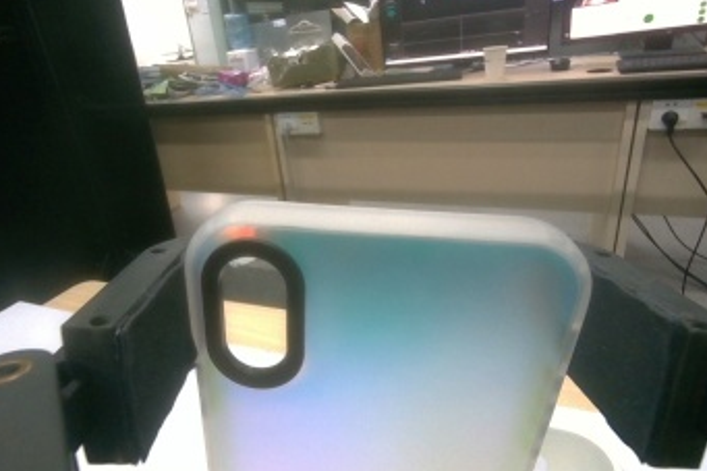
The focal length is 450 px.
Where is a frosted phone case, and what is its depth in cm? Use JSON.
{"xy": [409, 391], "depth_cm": 8.4}
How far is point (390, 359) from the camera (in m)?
0.081
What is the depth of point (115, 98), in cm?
134.0
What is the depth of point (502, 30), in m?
1.657
